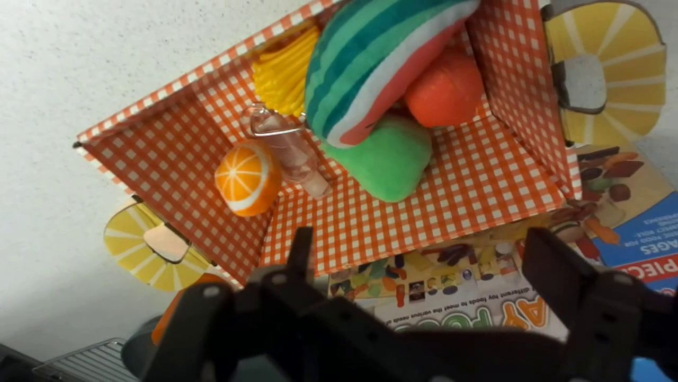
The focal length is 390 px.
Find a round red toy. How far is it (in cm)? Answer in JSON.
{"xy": [448, 90], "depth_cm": 24.0}
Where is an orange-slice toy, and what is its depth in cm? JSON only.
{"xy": [248, 177], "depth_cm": 29.6}
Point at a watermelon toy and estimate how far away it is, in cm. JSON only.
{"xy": [365, 64], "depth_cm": 17.4}
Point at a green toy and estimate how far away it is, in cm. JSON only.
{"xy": [395, 159], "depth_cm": 27.3}
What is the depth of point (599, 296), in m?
0.100
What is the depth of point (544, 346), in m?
0.090
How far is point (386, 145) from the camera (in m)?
0.270
